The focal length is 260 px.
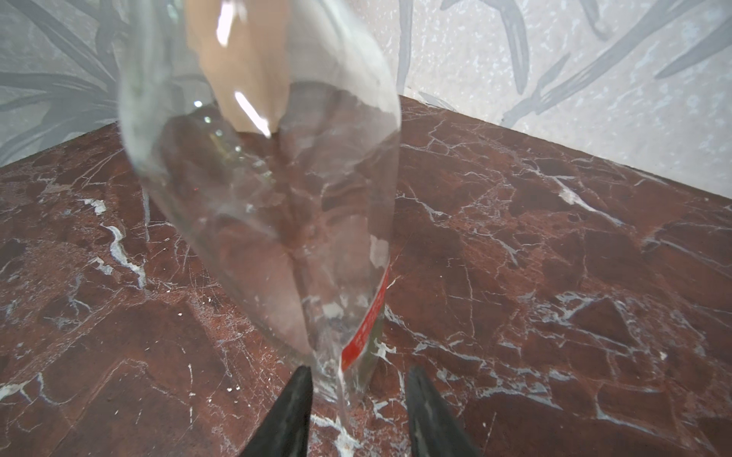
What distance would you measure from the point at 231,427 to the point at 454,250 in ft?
0.761

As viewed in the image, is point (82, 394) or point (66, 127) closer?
point (82, 394)

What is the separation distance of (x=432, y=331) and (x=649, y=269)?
218 mm

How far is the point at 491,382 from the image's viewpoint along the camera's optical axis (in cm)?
18.9

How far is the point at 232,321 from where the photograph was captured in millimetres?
227

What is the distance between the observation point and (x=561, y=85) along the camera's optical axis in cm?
35.0

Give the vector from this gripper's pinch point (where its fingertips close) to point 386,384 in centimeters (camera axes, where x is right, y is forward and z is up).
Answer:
(2.1, 9.6, -5.7)

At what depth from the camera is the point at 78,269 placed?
26.8 cm

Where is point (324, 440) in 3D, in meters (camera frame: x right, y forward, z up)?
(-0.022, 0.173, -0.132)

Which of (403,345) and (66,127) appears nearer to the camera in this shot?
(403,345)

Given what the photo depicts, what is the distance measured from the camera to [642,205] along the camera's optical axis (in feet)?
0.950

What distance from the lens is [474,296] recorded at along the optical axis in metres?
0.232

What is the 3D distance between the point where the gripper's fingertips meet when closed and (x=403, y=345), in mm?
124

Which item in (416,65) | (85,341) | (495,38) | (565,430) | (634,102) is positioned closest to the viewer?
(565,430)

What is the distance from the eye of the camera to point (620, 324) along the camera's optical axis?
0.211 meters

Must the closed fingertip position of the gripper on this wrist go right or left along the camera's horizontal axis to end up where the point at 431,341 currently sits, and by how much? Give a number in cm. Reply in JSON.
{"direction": "right", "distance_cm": 6.0}

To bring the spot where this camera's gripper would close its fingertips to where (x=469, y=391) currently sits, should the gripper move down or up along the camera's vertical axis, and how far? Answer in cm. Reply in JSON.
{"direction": "down", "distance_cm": 5.9}

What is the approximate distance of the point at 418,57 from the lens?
0.452 metres

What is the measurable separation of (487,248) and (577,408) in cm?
13.1

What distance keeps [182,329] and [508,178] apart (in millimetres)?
386

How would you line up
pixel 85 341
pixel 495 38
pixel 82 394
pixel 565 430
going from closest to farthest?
pixel 565 430 → pixel 82 394 → pixel 85 341 → pixel 495 38

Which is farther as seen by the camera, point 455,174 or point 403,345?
point 455,174

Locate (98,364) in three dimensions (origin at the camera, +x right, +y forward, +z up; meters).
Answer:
(-0.210, 0.208, -0.102)

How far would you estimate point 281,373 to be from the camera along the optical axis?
0.199 metres

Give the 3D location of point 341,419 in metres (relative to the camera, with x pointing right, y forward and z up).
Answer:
(-0.011, 0.179, -0.123)

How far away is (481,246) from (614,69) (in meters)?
0.273

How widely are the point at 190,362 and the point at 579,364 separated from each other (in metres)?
0.303
